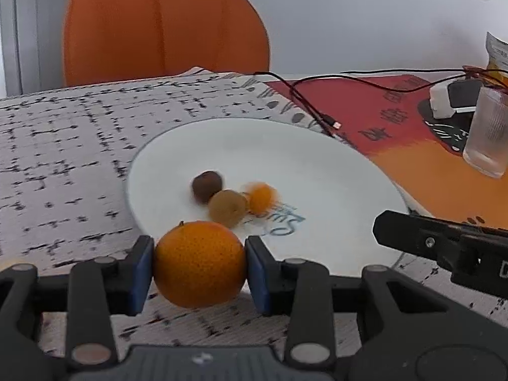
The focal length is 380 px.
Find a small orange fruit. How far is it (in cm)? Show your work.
Pixel: (262, 195)
Edges: (259, 182), (265, 214)
Size in pixels = sqrt((265 - 259)^2 + (214 - 182)^2) = 33 px
Actual size ≈ 2.4 cm
Distance from the camera = focal length * actual size / size in pixels = 380 * 2.4 / 33 = 27.6 cm
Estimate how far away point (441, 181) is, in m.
0.369
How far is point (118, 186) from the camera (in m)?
0.299
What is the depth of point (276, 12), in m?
1.196
